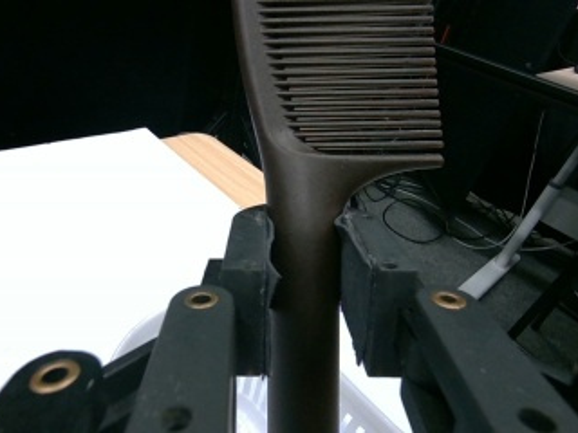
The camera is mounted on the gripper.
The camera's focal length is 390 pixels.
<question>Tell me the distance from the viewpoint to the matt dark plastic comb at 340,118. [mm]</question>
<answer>99 mm</answer>
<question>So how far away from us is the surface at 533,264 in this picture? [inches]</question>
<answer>65.8 in</answer>
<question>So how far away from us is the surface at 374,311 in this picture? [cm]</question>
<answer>7.6 cm</answer>
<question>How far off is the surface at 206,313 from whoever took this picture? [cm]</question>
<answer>6.6 cm</answer>
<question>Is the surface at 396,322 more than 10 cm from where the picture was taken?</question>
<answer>No</answer>
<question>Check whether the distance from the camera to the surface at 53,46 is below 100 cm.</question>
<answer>Yes</answer>
